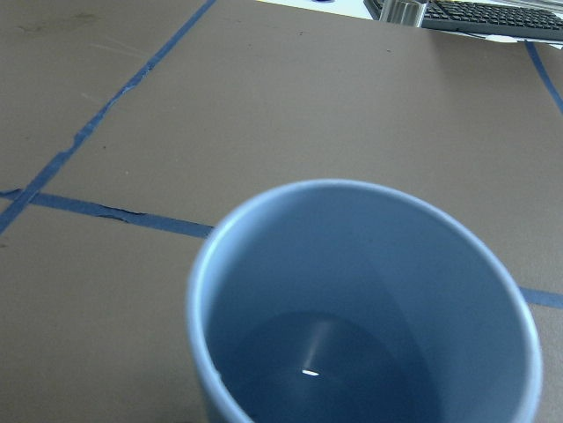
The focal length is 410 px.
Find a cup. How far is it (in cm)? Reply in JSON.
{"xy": [345, 303], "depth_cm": 15.3}
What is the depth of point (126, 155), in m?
0.28
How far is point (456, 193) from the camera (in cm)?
29.2
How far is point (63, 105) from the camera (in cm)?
32.0
